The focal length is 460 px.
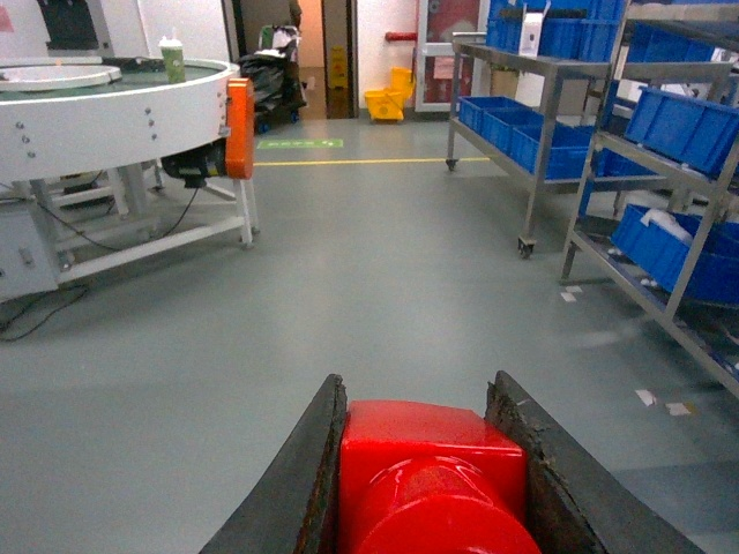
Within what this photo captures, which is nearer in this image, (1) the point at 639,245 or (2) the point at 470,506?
(2) the point at 470,506

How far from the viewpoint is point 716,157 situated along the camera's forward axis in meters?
1.323

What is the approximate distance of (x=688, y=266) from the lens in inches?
53.07

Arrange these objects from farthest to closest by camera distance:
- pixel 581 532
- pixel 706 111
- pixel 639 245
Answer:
pixel 639 245
pixel 706 111
pixel 581 532

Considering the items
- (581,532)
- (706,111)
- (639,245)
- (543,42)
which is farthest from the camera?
(543,42)

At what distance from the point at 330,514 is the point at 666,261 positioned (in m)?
1.848

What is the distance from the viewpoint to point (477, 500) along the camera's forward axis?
0.068 m

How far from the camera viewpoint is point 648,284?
1.629m

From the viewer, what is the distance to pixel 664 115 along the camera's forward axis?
1521 millimetres

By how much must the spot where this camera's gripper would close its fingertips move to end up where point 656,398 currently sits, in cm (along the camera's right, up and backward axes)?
(91.6, -34.3, -141.7)

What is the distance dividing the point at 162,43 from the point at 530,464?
221.8 cm

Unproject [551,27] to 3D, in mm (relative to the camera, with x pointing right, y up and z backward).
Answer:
(900, 1341, -2358)

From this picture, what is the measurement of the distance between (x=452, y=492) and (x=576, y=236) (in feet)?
6.841

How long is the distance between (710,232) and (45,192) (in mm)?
2552

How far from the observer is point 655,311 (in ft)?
4.947

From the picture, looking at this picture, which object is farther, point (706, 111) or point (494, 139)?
point (494, 139)

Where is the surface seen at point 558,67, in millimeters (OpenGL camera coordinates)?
(747, 906, -1885)

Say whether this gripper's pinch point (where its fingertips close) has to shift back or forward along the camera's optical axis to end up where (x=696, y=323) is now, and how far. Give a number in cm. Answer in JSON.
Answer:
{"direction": "forward", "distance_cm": 144.8}

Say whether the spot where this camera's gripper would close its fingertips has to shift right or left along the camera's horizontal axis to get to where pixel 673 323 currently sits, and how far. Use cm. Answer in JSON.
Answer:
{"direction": "right", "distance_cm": 91.3}

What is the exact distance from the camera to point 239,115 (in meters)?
2.027

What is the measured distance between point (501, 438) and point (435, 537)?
0.028m

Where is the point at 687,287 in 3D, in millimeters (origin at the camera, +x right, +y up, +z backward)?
(941, 0, -1389)

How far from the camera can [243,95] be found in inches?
79.42

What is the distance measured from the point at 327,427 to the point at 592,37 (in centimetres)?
256.1

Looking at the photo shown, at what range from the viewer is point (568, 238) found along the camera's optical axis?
2.034m

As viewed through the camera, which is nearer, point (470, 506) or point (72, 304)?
point (470, 506)

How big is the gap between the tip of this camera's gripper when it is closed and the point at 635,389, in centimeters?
172.2
